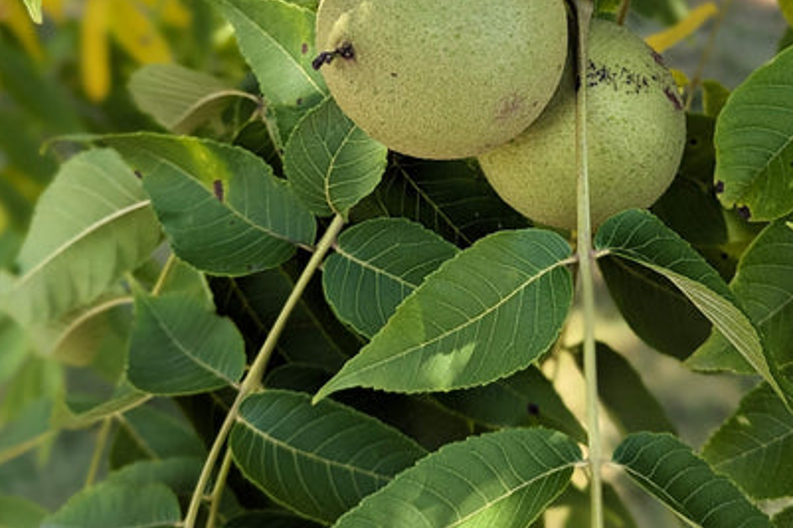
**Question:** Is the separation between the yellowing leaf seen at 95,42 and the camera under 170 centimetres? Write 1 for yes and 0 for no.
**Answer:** 1

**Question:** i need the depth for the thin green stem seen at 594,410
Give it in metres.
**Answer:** 0.383 metres

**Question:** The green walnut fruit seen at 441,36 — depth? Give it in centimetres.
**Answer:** 38.3 centimetres

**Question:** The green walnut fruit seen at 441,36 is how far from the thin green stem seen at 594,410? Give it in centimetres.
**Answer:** 7.8 centimetres

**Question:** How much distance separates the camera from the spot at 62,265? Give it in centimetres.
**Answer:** 49.2 centimetres

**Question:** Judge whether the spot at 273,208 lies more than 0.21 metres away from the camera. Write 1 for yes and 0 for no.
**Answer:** 1

